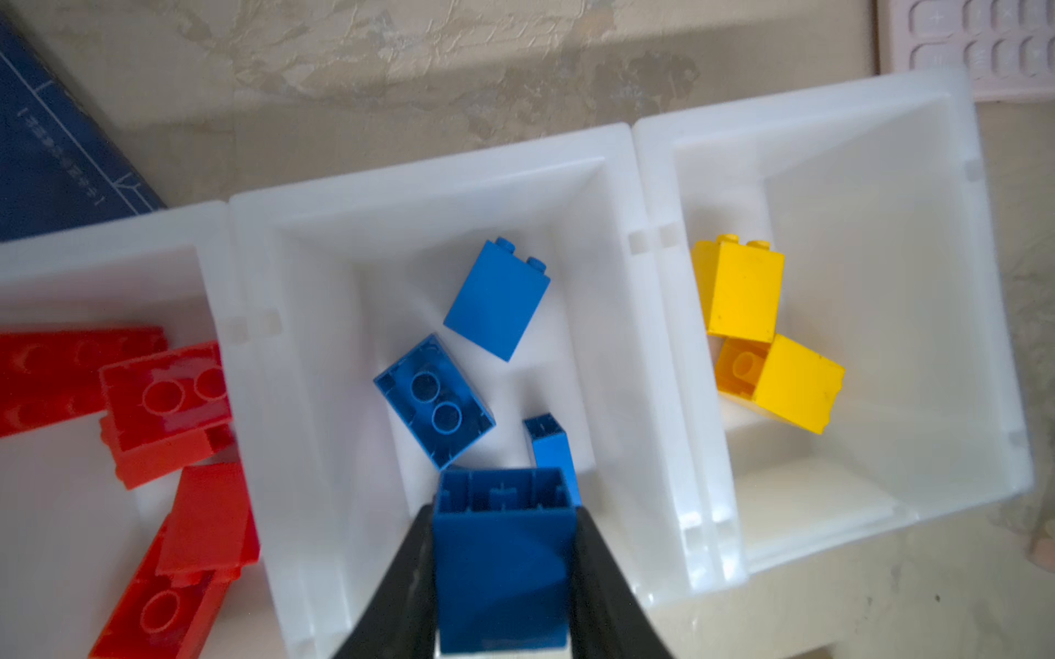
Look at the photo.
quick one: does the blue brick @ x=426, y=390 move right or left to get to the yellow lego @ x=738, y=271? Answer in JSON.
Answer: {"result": "right"}
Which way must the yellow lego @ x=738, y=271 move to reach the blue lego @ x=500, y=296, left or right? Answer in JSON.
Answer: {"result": "left"}
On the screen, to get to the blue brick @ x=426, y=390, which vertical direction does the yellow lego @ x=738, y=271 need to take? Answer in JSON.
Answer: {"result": "down"}
